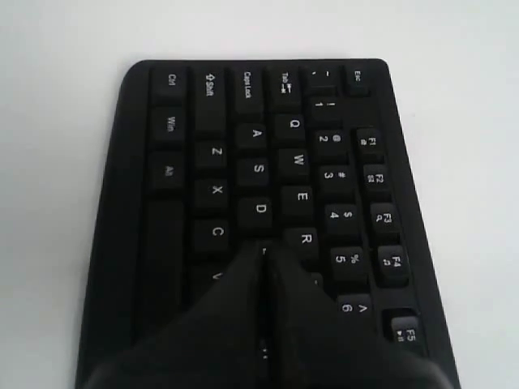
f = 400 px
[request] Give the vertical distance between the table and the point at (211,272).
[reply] It's 1.9 cm up.
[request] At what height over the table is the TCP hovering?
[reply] The drop is 6.1 cm.
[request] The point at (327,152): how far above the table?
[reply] Its height is 2.1 cm.
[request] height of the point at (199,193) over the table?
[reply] Its height is 1.9 cm.
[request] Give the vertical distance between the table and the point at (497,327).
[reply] It's 0.0 cm up.
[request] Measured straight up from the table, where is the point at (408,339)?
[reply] Its height is 2.2 cm.
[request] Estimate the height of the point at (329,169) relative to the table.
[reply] Its height is 2.1 cm.
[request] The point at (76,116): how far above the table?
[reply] Its height is 0.0 cm.
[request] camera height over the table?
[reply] It's 18.3 cm up.
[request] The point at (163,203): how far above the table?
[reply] It's 1.7 cm up.
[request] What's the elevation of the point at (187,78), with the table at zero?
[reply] It's 1.6 cm up.
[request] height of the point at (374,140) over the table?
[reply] It's 2.1 cm up.
